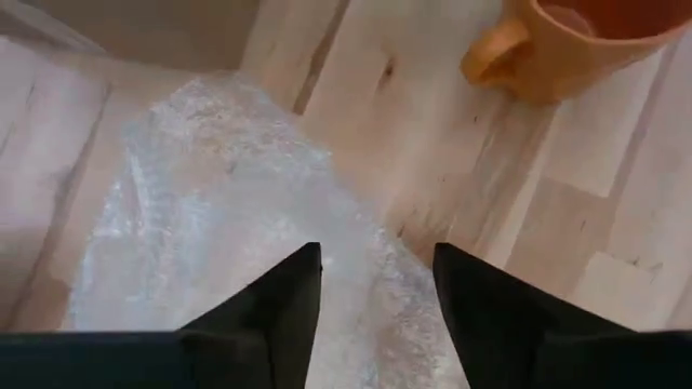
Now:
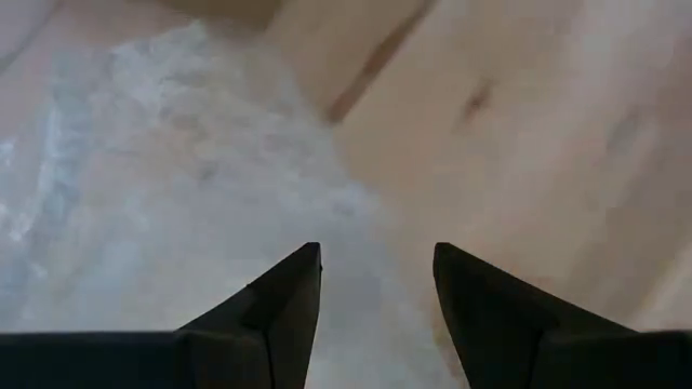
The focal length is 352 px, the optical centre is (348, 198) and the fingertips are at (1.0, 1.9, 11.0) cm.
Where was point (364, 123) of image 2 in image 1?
[318, 110]
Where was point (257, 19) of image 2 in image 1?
[233, 64]
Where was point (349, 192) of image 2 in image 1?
[319, 157]
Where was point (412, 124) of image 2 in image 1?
[349, 100]
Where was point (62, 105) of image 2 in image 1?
[134, 152]
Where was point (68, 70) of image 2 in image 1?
[130, 130]
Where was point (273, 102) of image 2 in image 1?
[257, 113]
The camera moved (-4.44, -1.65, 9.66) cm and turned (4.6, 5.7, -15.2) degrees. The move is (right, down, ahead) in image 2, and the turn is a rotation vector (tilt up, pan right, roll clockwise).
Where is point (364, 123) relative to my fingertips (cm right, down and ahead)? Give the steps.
Same point in image 1: (318, 110)
Lens distortion: small
Without the rotation = (318, 110) rotated by (-4.6, -5.7, 15.2) degrees = (304, 129)
Shift in x = 304 - 364 = -60 px
Pixels from centre = 304 - 348 = -44 px
Depth = (focal length · move right - pixels from centre · move ahead) / shift = (352 · (-4.44) - (-44) · 9.66) / (-60) = (-1562.88 - (-425.04)) / (-60) = -1137.84 / (-60) = 19.0 cm
Right of the camera = (x - centre x) · depth / focal length = (364 - 348) · 19.0 / 352 = 0.9 cm
Down from the camera = (y - centre y) · depth / focal length = (123 - 198) · 19.0 / 352 = -4.0 cm
Offset = (right, down, depth) - fingertips = (0.9, -4.0, 19.0) - (1.0, 1.9, 11.0) = (-0.1, -5.9, 8.0) cm
Would the fingertips close on that exact spot? no
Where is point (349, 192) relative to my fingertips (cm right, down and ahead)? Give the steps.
Same point in image 1: (319, 157)
Lens distortion: small
Without the rotation = (319, 157) rotated by (-4.6, -5.7, 15.2) degrees = (292, 174)
Shift in x = 292 - 349 = -57 px
Pixels from centre = 292 - 348 = -56 px
Depth = (focal length · move right - pixels from centre · move ahead) / shift = (352 · (-4.44) - (-56) · 9.66) / (-57) = (-1562.88 - (-540.96)) / (-57) = -1021.92 / (-57) = 17.9 cm
Right of the camera = (x - centre x) · depth / focal length = (349 - 348) · 17.9 / 352 = 0.1 cm
Down from the camera = (y - centre y) · depth / focal length = (192 - 198) · 17.9 / 352 = -0.3 cm
Offset = (right, down, depth) - fingertips = (0.1, -0.3, 17.9) - (1.0, 1.9, 11.0) = (-0.9, -2.2, 6.9) cm
Would the fingertips close on that exact spot? no
